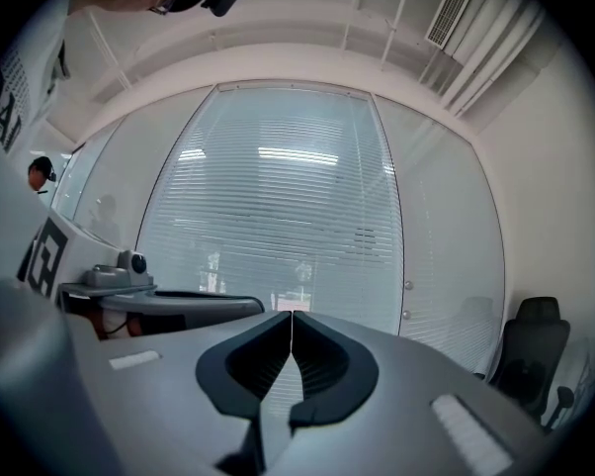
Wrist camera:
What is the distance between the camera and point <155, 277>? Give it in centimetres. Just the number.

39.1

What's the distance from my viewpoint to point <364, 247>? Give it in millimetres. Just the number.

477

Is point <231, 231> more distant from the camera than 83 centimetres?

No

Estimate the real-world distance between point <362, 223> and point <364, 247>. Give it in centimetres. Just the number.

8.5

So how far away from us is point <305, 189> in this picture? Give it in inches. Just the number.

19.5

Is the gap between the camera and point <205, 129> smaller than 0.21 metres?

No

